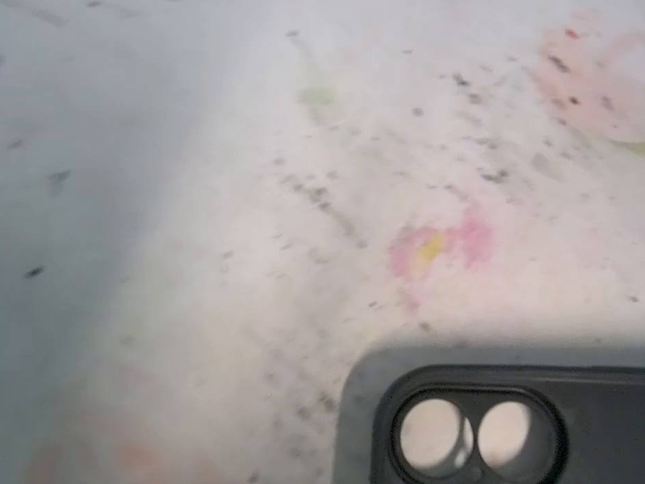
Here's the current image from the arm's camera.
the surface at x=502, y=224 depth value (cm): 11.6
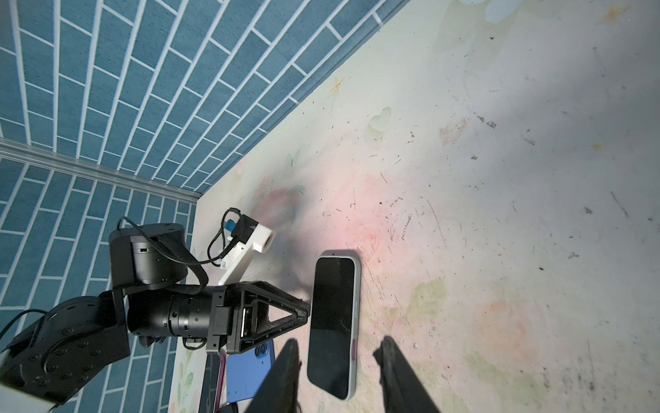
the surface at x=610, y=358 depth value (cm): 14.7
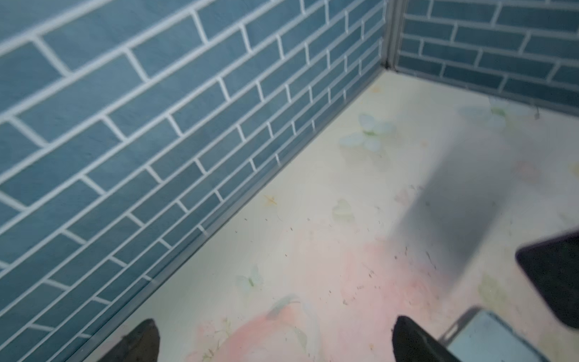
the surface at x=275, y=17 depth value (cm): 37.9
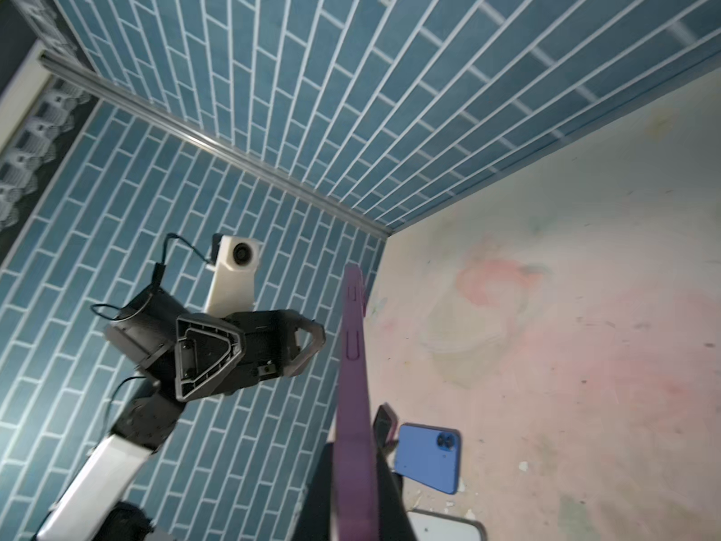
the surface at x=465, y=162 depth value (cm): 61.0
